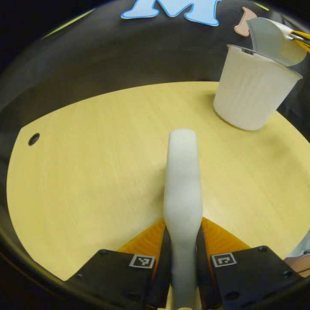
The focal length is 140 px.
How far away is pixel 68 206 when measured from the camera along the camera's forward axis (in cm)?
22.4

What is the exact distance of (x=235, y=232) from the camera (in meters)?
0.179

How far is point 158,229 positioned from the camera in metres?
0.119

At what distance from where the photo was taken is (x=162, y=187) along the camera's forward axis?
0.808 feet

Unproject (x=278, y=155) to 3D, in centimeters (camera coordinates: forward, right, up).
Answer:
(27.3, 34.1, 0.0)

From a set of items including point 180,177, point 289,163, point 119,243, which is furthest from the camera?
point 289,163

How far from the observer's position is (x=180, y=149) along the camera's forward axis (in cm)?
14.7

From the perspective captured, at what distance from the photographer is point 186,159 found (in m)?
0.139

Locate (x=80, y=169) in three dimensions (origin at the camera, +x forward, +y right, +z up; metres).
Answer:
(0.274, -0.170, -0.036)

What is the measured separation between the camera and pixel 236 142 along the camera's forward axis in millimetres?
303

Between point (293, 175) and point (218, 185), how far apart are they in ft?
0.823

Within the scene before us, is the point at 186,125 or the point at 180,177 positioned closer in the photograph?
the point at 180,177

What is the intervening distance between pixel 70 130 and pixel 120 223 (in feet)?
1.052

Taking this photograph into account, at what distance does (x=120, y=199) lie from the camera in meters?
0.236

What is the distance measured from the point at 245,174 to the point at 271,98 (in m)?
0.225

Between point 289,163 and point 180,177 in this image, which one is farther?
point 289,163

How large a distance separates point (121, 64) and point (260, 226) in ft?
2.030
